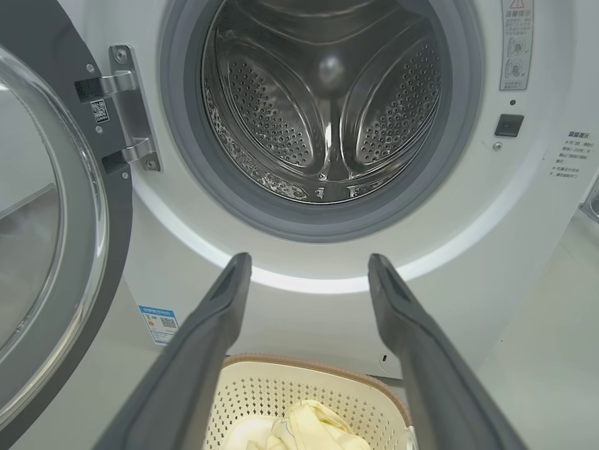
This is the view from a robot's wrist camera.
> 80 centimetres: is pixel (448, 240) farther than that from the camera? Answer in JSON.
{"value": false}
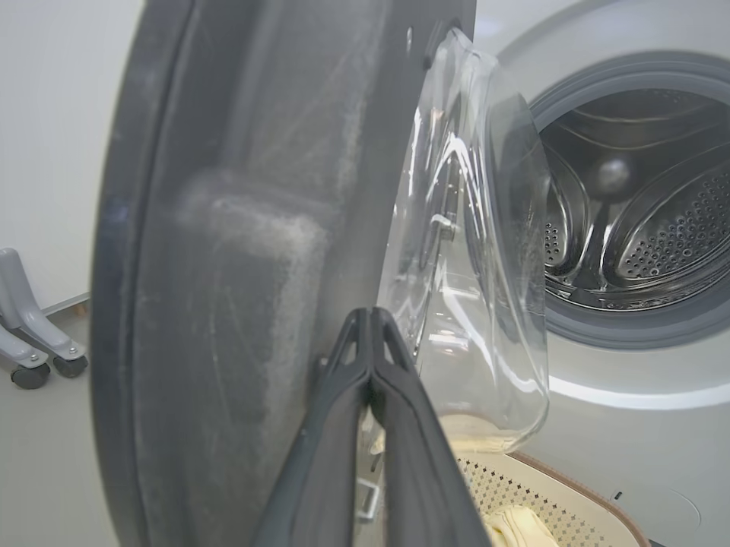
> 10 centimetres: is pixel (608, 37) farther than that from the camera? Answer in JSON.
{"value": true}
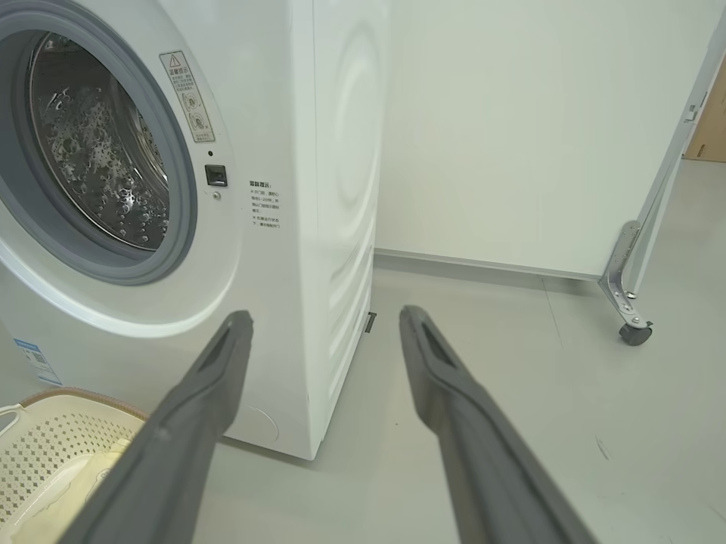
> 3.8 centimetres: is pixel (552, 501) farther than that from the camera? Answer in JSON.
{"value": true}
